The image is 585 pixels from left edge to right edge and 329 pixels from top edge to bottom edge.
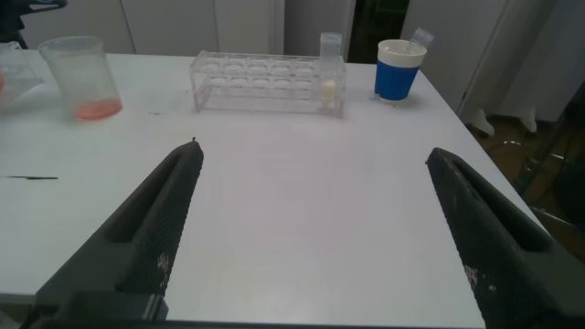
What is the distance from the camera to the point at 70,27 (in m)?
1.259

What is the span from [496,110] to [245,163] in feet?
6.591

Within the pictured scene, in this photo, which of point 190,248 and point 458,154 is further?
point 458,154

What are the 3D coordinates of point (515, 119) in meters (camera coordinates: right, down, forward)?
(1.436, -0.310, 1.876)

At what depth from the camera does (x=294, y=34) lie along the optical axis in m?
1.338

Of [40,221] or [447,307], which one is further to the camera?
[40,221]

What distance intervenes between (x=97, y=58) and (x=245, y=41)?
0.852 metres

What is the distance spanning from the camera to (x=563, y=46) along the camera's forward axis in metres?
1.544

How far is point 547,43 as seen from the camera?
1.554 m

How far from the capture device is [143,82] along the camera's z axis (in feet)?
1.834

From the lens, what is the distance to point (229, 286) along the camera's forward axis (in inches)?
10.22

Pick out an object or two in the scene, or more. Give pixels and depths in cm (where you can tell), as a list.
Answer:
- cup (398, 68): 47.7 cm
- beaker (81, 78)

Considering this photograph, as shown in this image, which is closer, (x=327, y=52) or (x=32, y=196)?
(x=32, y=196)

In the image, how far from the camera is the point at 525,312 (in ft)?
0.227

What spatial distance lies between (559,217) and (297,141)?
1.439 m

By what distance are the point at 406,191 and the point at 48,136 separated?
19.44 inches

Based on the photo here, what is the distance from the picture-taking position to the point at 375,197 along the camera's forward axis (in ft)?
1.132

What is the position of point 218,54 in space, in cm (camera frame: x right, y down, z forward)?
(-12.2, -19.1, 49.9)
